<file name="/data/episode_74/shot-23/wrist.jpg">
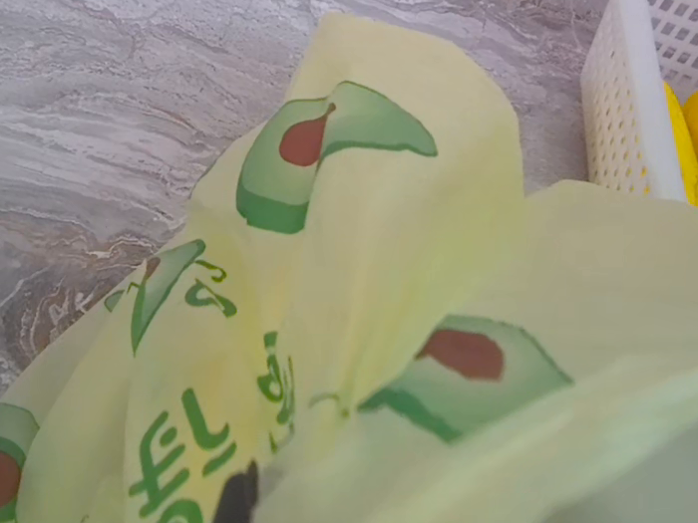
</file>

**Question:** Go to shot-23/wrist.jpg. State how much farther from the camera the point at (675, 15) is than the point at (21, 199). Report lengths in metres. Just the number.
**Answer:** 0.139

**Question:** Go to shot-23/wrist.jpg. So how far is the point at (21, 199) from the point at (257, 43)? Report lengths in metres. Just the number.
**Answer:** 0.169

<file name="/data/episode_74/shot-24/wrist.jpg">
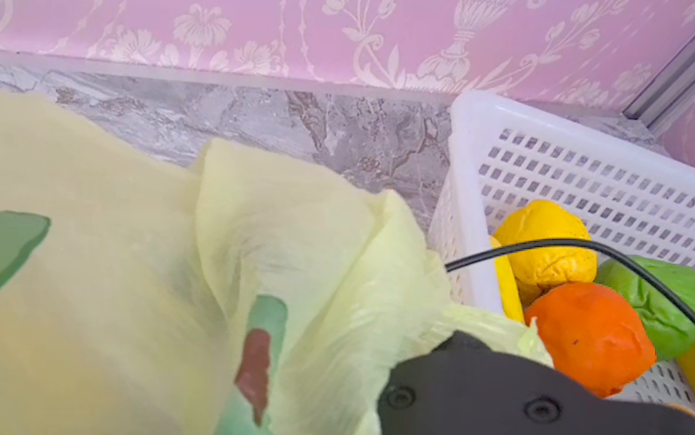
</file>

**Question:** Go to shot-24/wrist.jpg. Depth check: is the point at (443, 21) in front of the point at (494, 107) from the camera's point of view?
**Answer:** No.

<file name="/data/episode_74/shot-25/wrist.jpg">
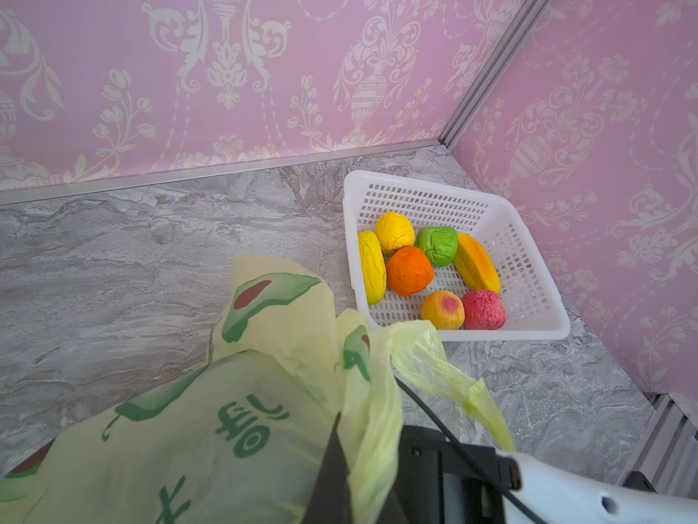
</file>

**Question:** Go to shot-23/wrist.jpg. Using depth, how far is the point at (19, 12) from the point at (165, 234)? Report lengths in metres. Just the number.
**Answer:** 0.158

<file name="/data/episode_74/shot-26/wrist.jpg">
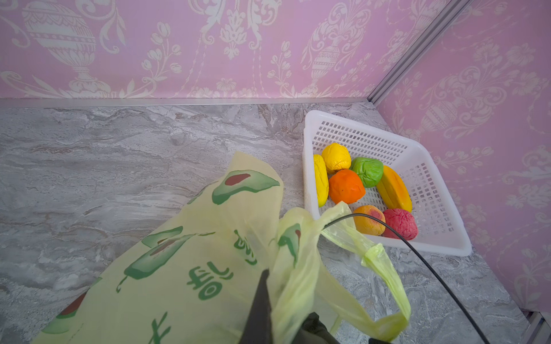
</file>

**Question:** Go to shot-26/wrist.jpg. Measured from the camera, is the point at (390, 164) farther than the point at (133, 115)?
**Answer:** Yes.

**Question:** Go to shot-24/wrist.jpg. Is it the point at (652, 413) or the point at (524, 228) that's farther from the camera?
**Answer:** point at (524, 228)

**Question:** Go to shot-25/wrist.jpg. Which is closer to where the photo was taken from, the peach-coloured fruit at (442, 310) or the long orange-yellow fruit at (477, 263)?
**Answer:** peach-coloured fruit

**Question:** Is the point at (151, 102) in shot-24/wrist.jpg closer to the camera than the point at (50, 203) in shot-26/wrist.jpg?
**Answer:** No.

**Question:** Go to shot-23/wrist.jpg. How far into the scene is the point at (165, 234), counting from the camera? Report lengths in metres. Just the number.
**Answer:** 0.329

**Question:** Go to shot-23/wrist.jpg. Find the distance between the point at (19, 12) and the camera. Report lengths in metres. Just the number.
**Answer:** 0.352

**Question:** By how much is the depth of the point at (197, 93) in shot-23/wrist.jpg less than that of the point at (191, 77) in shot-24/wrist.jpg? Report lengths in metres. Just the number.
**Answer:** 0.154

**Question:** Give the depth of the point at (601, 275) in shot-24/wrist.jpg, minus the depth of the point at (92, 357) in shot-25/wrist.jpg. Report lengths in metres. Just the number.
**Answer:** 0.161

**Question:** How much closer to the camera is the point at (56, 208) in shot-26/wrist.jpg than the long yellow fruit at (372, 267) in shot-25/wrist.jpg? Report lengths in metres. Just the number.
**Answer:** 0.164

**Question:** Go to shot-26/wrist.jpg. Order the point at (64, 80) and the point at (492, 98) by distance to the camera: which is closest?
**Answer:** point at (64, 80)

